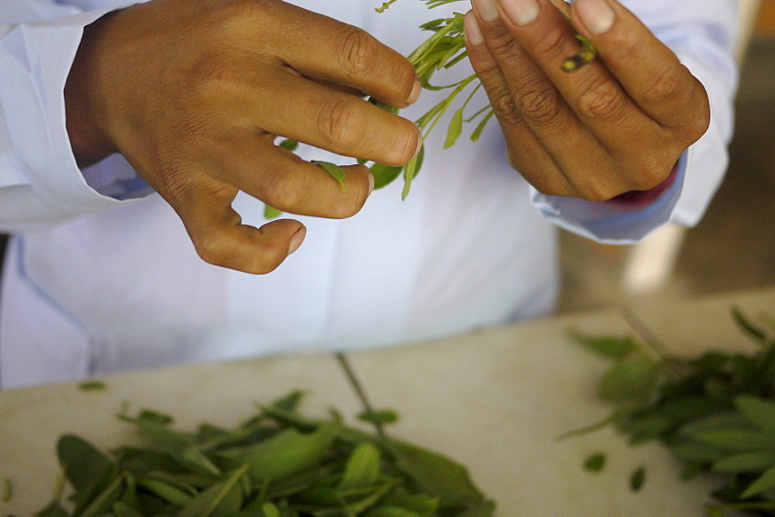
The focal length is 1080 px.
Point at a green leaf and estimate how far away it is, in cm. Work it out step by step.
Position in the image: (288, 451)
Edges: (237, 462), (340, 429)
Size in pixels = √((340 − 237)² + (462 − 429)²) = 108 px
Actual size ≈ 5.6 cm
Distance from the camera = focal length × actual size / size in pixels = 1080 × 5.6 / 108 = 56.0 cm
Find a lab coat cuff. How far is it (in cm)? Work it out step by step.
Position in the image: (46, 111)
Edges: (31, 23), (65, 215)
Size in pixels = √((65 − 31)² + (215 − 23)²) = 195 px
Actual size ≈ 9.0 cm
Distance from the camera = focal length × actual size / size in pixels = 1080 × 9.0 / 195 = 49.8 cm
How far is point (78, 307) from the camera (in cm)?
70.4
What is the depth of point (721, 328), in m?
0.75
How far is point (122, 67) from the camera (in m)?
0.46
